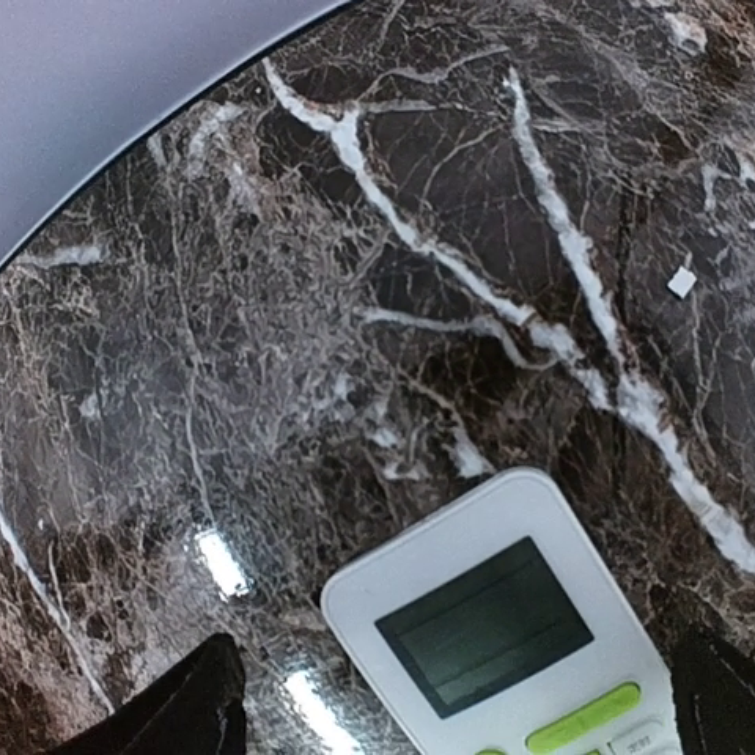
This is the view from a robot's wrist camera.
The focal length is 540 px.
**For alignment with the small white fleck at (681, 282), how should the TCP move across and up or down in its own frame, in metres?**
0.052 right, 0.060 up

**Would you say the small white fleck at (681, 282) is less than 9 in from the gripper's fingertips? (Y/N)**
Y

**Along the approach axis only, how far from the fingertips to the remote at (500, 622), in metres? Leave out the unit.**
0.015

